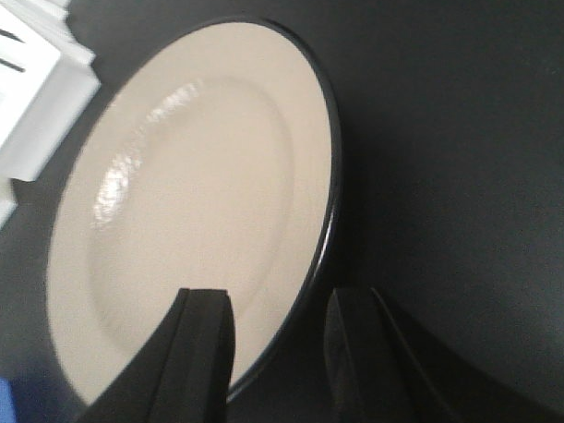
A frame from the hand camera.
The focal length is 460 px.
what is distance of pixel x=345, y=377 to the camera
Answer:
8.9 cm
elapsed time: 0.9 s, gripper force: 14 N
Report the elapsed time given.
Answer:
The elapsed time is 0.9 s.
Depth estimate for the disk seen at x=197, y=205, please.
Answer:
26.6 cm
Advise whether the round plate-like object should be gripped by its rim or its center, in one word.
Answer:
Rim
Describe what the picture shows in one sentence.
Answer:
A pale beige plate with a dark underside is next to two black gripper fingers over a dark surface, with a white object in the top left corner and a bit of blue at the lower left.
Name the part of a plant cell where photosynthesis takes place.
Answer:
The chloroplast
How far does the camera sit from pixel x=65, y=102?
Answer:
44.3 cm
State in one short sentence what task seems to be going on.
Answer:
The gripper seems to be picking up or putting down a plate.
